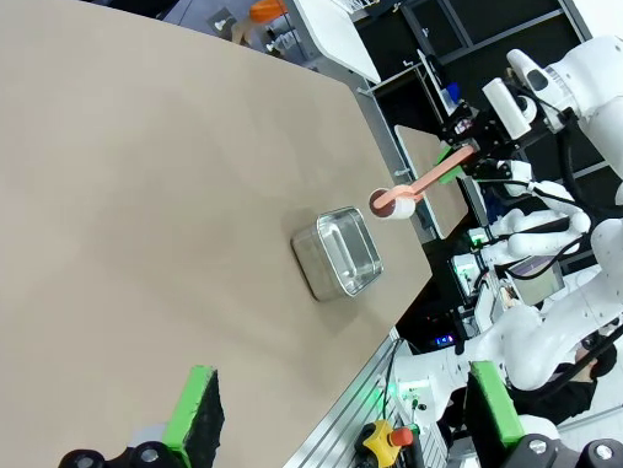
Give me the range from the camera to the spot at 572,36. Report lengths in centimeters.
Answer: 329.5 cm
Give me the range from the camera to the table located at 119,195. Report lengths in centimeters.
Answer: 41.1 cm
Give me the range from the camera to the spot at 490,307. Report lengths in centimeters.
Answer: 237.1 cm
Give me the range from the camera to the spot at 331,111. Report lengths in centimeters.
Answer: 100.8 cm
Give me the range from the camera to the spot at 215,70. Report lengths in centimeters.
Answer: 64.4 cm
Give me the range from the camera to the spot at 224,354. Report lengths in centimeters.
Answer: 44.8 cm
